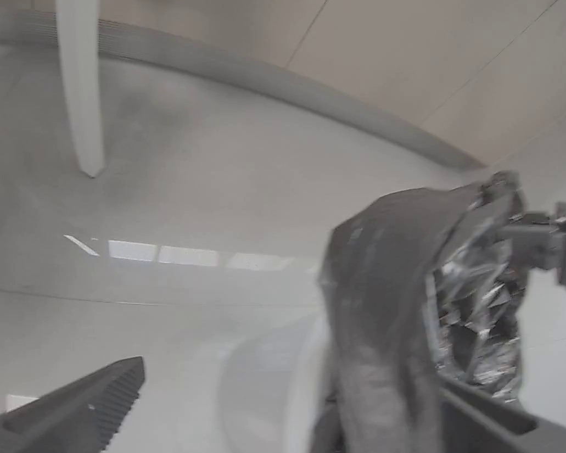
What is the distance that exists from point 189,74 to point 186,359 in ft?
1.71

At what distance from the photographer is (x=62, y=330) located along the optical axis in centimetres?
25.5

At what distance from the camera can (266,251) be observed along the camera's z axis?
436mm

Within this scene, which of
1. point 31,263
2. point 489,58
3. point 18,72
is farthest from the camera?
point 489,58

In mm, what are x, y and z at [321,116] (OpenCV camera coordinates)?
(96, -269, 668)

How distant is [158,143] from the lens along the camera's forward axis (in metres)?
0.42

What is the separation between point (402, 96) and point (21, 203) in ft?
2.34

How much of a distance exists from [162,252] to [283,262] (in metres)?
0.18

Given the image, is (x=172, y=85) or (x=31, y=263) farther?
(x=172, y=85)

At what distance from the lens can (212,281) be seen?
37.2 centimetres

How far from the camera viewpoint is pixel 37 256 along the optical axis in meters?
0.27

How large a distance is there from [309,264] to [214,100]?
36.1 cm

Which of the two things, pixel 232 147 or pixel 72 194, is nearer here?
pixel 72 194

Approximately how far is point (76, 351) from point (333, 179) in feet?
1.73

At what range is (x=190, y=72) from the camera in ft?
1.71

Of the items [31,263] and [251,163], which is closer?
[31,263]

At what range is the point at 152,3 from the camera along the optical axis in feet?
1.10

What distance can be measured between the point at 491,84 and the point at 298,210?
541mm

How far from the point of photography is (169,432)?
264mm

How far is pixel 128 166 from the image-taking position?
37.9 centimetres

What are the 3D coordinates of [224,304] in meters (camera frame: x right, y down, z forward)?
(-0.077, 0.104, 0.366)

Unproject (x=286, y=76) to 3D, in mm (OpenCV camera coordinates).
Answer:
(11, -315, 555)

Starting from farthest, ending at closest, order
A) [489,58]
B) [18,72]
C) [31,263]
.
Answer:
[489,58]
[18,72]
[31,263]
